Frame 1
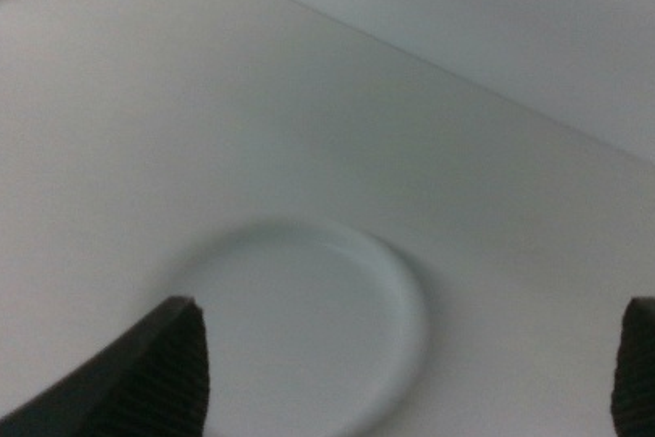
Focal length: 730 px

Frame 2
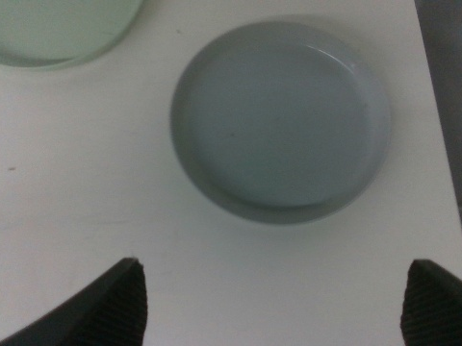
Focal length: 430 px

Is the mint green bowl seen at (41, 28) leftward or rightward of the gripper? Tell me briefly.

My answer: left.

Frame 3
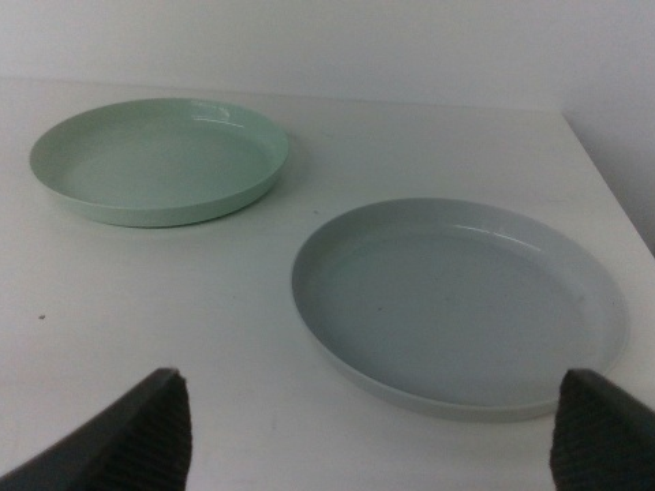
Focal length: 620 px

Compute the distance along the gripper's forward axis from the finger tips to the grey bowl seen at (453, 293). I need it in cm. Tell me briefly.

24.6 cm forward.

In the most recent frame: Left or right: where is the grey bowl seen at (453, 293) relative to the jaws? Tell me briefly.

Hmm, right.

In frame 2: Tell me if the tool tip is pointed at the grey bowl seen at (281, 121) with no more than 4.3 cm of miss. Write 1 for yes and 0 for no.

1

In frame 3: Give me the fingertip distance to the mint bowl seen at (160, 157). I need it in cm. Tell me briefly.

About 43.2 cm.

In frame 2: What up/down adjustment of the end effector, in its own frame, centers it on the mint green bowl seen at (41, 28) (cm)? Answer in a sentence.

I'd say 5.5 cm up.

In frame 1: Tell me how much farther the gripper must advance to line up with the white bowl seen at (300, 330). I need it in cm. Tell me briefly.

33.1 cm.

